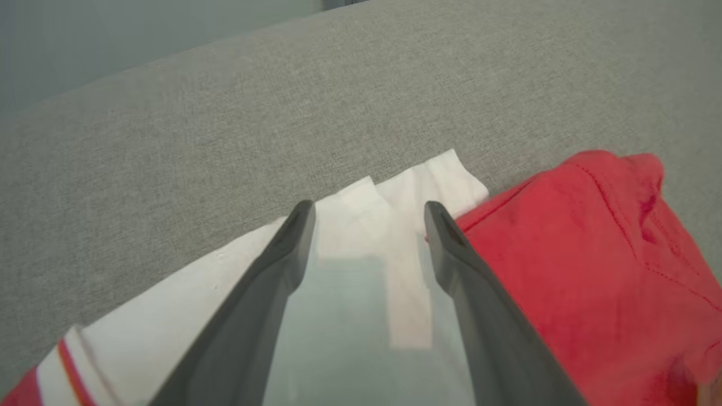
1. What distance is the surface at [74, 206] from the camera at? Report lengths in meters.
It's roughly 0.147 meters from the lens.
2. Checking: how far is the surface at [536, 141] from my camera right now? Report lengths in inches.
It's roughly 6.8 inches from the lens.
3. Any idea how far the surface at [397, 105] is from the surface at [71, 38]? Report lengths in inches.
I'd say 19.6 inches.
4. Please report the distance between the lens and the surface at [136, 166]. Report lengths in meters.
Approximately 0.157 meters.
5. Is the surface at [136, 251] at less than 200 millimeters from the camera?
yes
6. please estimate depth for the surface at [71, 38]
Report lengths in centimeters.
It's 36.4 centimeters away.
